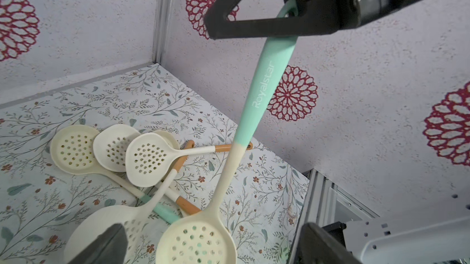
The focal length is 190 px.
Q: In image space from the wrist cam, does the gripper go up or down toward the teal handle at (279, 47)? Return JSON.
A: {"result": "up"}
